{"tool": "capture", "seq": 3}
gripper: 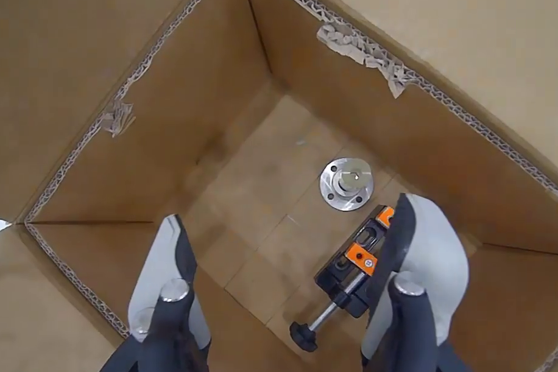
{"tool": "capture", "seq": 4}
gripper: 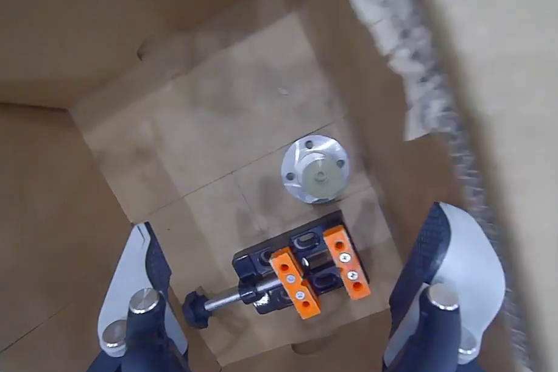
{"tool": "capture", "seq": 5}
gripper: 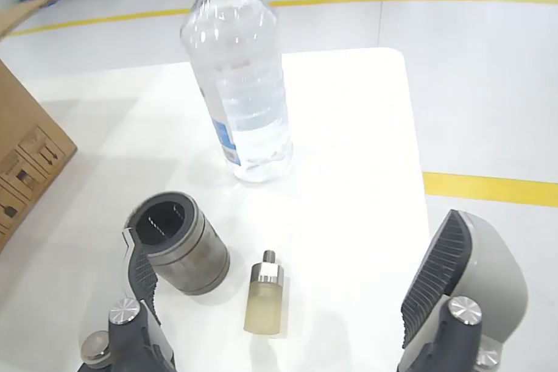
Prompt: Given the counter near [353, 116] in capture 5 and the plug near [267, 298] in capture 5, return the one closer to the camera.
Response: plug

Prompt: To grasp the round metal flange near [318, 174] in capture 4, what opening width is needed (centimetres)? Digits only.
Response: 5.7

